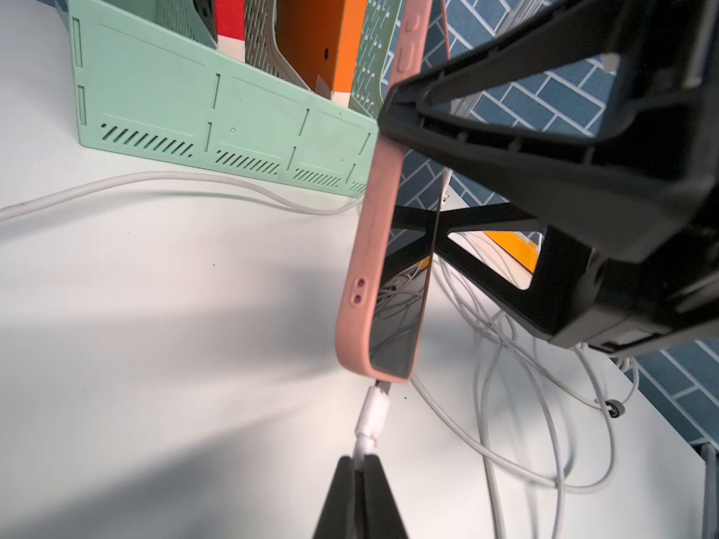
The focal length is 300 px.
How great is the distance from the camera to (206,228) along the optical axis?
21.8cm

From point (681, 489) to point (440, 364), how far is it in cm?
33.4

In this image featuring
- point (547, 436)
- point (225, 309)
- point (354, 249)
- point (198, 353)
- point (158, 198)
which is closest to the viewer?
point (354, 249)

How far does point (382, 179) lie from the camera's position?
9.1 centimetres

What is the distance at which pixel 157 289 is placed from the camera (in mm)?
168

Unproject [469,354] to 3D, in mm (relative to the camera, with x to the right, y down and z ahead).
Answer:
(103, 76, 281)

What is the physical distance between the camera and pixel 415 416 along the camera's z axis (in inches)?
7.90

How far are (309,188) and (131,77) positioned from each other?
0.170 m

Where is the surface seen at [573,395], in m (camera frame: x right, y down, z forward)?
(0.237, 0.132, 0.327)

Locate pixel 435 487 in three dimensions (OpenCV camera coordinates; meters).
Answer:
(0.046, 0.122, 0.173)

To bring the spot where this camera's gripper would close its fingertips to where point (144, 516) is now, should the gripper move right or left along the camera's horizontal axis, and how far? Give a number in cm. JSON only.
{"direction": "left", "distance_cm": 7.9}

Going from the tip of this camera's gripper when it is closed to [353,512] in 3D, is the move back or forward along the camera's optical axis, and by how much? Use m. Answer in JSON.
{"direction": "back", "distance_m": 0.021}

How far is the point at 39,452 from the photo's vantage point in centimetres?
10.4

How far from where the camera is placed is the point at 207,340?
0.162m

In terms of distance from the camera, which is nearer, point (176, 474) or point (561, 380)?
point (176, 474)

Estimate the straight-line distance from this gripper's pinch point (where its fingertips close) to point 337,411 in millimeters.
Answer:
86

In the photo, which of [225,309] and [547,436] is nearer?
[225,309]

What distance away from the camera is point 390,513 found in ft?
0.213

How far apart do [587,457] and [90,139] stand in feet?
1.526

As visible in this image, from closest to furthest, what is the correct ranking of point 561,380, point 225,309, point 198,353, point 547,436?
point 198,353 → point 225,309 → point 547,436 → point 561,380

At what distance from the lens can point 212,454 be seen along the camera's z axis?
129 mm

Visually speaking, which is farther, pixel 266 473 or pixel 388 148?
pixel 266 473

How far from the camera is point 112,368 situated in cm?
13.2

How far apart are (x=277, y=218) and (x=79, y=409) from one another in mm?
181

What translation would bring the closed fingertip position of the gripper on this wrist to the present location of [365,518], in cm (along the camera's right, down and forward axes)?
(0.1, 0.2, -2.0)

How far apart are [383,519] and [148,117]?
260 mm

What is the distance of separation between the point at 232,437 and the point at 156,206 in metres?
0.155
